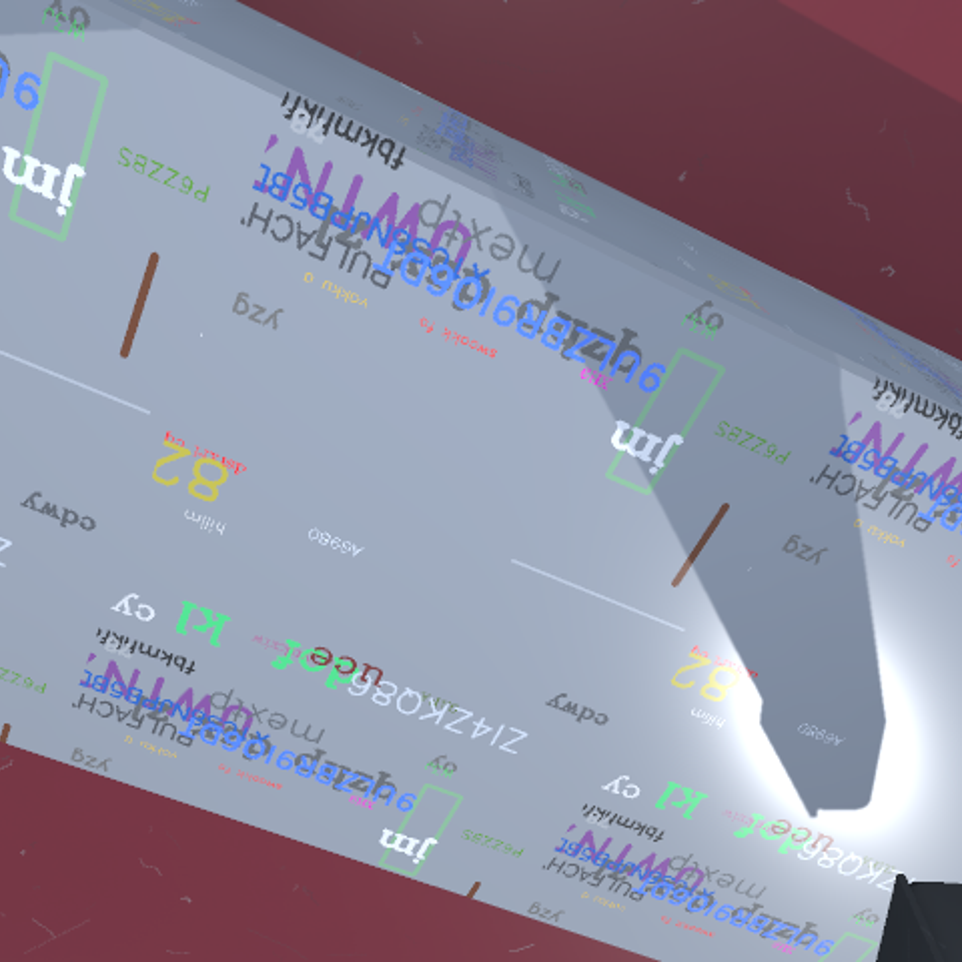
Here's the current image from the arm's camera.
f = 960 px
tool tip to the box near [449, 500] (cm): 4.3
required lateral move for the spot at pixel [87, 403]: left
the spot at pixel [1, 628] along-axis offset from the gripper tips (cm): 1.0
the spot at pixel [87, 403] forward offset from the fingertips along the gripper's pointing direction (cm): 1.0
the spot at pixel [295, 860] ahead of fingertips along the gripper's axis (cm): 5.1
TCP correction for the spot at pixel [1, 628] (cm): left: 3.6 / up: 2.8
